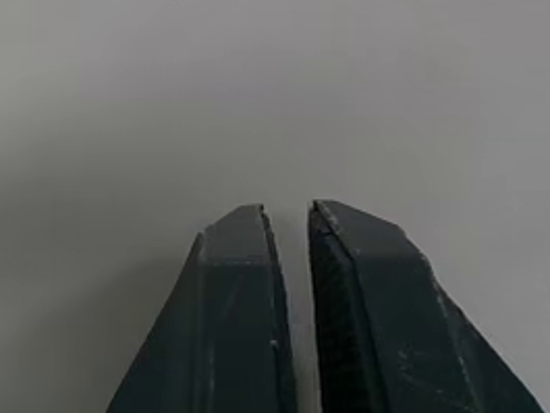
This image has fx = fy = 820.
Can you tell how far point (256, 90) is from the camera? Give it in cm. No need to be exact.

13

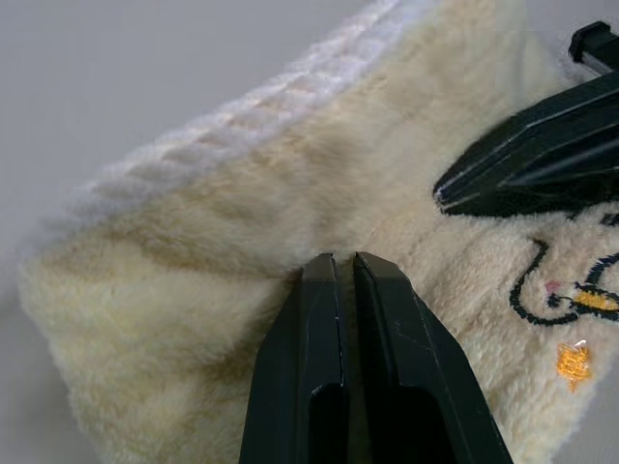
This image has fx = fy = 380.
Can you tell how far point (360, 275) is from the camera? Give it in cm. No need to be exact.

8

